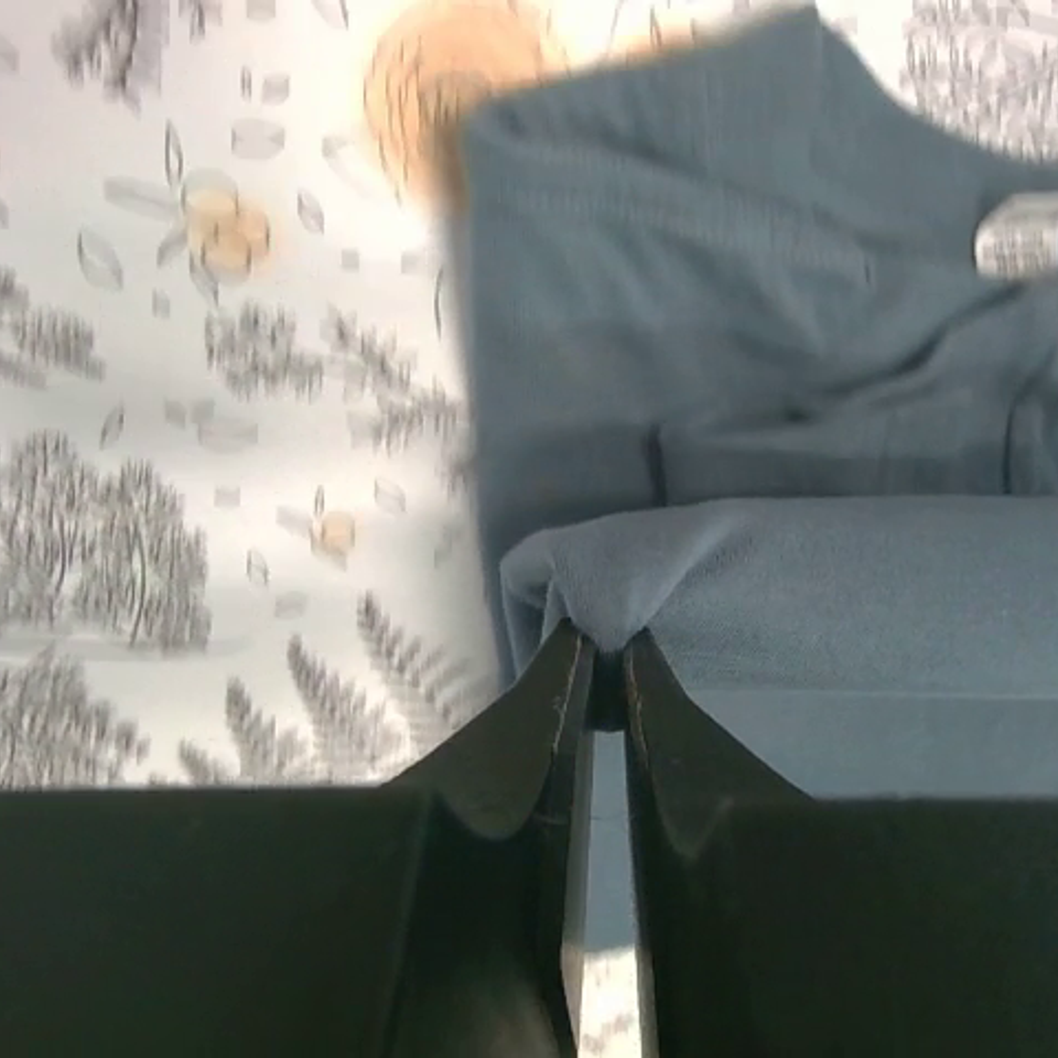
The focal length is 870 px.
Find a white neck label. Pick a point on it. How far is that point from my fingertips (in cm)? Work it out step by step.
Where the fingertips would meet: at (602, 641), depth ≈ 14.9 cm
White neck label: at (1032, 228), depth ≈ 21.3 cm
Forward = object depth − fingertip depth = 21.3 − 14.9 = 6.4 cm
Right of the fingertips ≈ 10.6 cm
Down from the fingertips ≈ -9.5 cm
Straight-line distance = √(forward² + right² + down²) = √(6.4² + 10.6² + (-9.5)²) = 15.6 cm
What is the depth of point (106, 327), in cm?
16.1
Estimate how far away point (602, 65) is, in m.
0.168
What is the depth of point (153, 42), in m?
0.144
